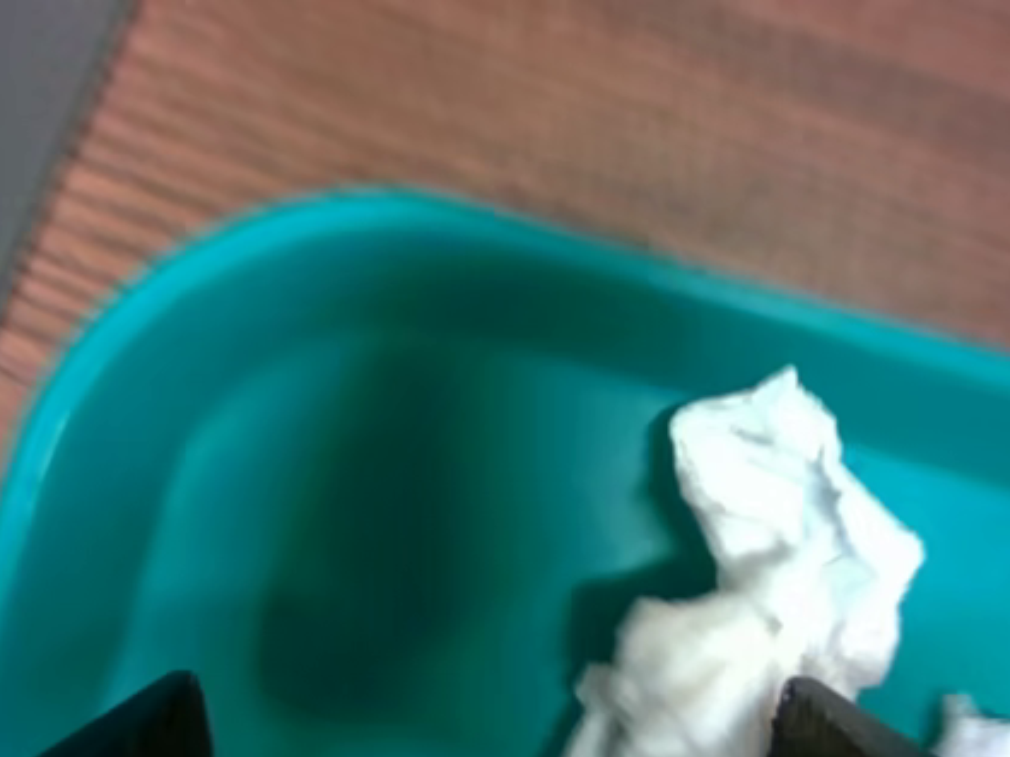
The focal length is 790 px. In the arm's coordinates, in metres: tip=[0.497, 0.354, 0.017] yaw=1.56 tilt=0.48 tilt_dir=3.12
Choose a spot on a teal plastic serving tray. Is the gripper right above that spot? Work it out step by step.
Teal plastic serving tray: at (341, 509)
Spot straight below the gripper: (485, 680)
Error right in the picture: about -0.021 m
Error up in the picture: about 0.025 m
Picture right, in the arm's axes = (cos(yaw), sin(yaw)) = (cos(1.56), sin(1.56)) = (0.011, 1.000)
Picture up, in the arm's axes = (-sin(yaw), cos(yaw)) = (-1.000, 0.011)
Move = error right * picture right + error up * picture up = -0.021 * (0.011, 1.000) + 0.025 * (-1.000, 0.011) = (-0.025, -0.021) m
New position = tip + move = (0.497, 0.354) + (-0.025, -0.021) = (0.472, 0.333) m
Length of the move = sqrt((-0.025)^2 + (-0.021)^2) = 0.033 m
Lined up (within 0.02 m)? 0.033 >= 0.02, so no
